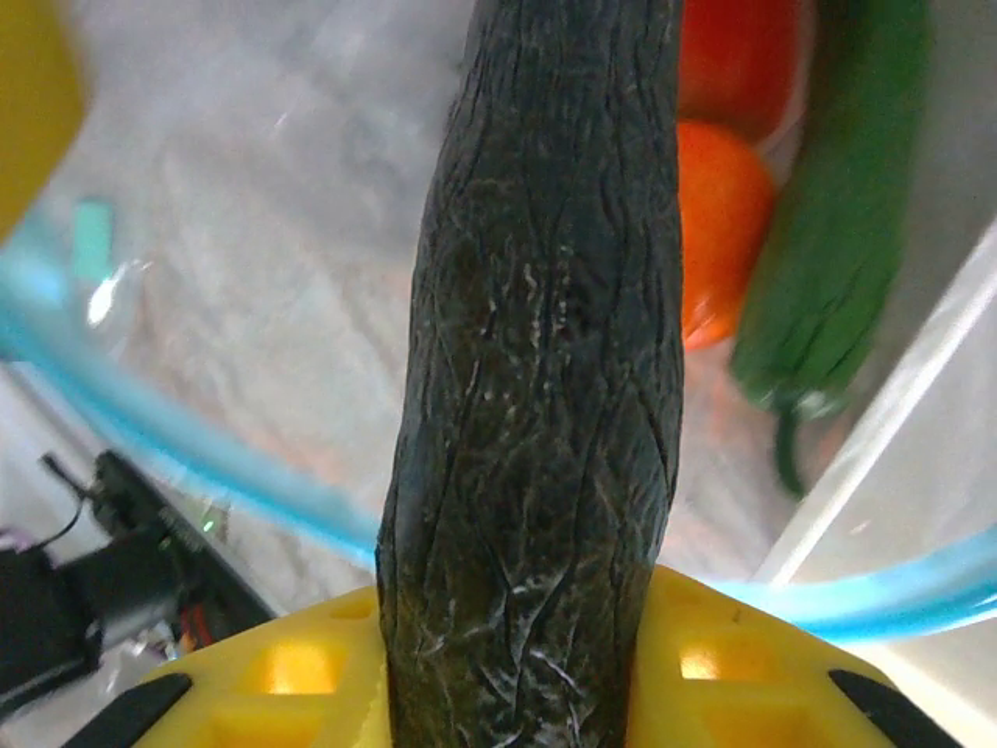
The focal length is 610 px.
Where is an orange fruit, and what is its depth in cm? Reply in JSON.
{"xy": [725, 183], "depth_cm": 14.3}
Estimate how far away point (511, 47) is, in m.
0.060
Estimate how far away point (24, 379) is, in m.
0.507
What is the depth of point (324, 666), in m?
0.072
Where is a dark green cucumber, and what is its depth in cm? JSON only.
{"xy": [531, 491], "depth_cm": 5.5}
